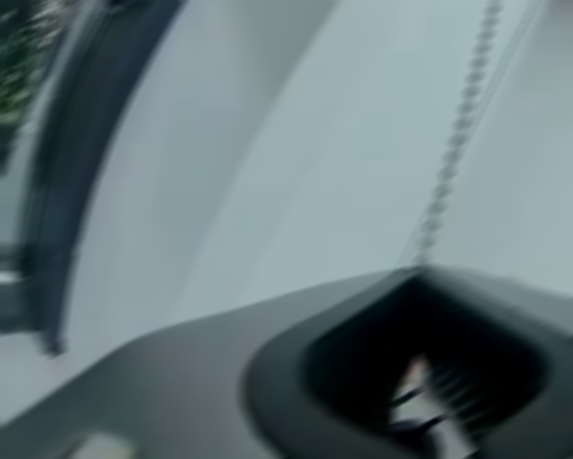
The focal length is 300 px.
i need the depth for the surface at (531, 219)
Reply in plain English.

48in from the camera.

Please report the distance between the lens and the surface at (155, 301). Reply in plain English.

Approximately 13in.

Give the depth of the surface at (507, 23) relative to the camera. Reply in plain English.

Roughly 19in.

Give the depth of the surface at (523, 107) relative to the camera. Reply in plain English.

Roughly 45in.

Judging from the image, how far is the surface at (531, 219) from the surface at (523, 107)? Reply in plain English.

Estimated: 24in.

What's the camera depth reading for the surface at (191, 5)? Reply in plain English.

The surface at (191, 5) sits about 12in away.

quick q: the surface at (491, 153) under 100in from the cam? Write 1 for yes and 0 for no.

1

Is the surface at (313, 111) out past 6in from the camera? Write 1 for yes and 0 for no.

1

